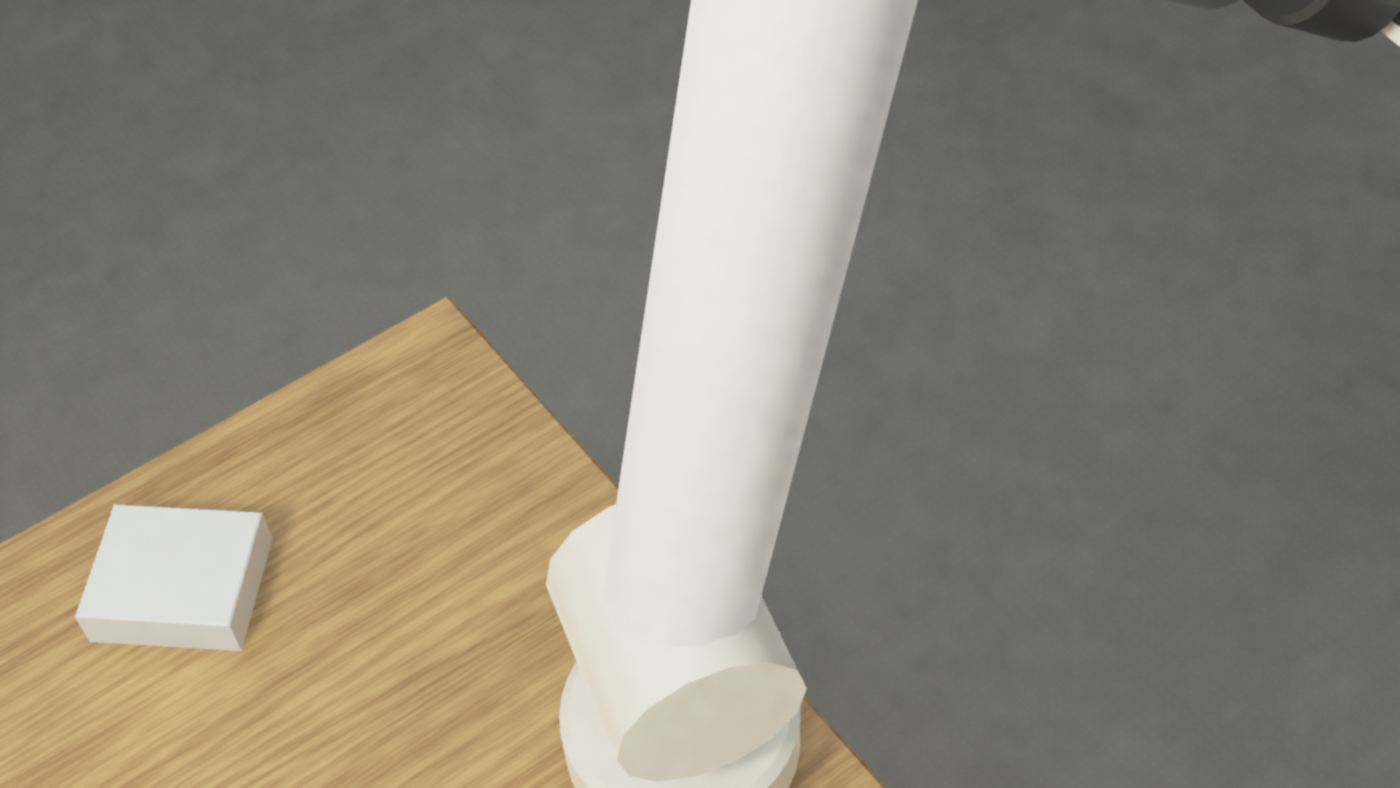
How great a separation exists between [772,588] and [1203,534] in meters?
0.40

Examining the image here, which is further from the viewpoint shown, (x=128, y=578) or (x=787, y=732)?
(x=128, y=578)

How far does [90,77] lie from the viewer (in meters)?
2.10

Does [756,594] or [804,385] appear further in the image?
[756,594]

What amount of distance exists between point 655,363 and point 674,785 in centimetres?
23.7

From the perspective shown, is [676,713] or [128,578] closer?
[676,713]

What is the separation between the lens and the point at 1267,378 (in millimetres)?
1764

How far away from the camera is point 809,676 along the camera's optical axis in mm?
1578

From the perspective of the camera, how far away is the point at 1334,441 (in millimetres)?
1714

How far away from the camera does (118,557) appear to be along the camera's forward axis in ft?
2.70

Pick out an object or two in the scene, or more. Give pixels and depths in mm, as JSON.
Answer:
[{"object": "box", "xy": [175, 577], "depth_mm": 815}]

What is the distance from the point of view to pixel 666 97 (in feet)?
6.70

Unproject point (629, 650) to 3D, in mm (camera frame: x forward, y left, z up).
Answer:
(668, 26, -96)

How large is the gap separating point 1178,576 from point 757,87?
1257 millimetres

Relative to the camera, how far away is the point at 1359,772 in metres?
1.50

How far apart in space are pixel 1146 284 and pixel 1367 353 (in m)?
0.23

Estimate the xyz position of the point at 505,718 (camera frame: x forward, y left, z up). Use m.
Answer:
(0.792, 0.086, -0.143)

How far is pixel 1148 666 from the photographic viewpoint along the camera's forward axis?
1572 mm
